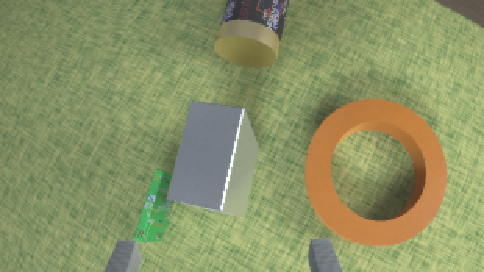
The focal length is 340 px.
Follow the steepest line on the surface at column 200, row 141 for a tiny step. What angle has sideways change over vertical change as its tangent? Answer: 90 deg
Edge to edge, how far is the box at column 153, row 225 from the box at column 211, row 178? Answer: 27 millimeters
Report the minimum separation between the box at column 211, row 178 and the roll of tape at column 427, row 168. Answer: 39 millimeters
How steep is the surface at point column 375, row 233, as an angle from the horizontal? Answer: 0 deg
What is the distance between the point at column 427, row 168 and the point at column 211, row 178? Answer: 166 millimeters
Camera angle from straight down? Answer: 17 deg
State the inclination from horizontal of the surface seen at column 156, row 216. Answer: 89 deg
